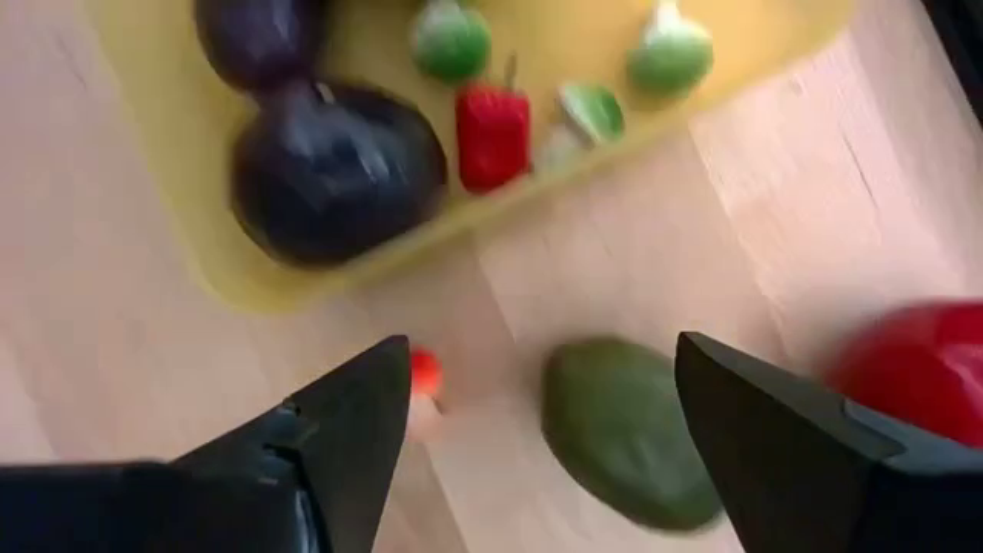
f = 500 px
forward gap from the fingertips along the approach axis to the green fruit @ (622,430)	1.1 inches
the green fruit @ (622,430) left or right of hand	Right
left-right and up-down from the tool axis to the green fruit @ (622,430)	1.2 inches right, 1.6 inches down
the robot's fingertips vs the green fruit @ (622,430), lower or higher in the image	Higher
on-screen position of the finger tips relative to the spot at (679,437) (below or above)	Above
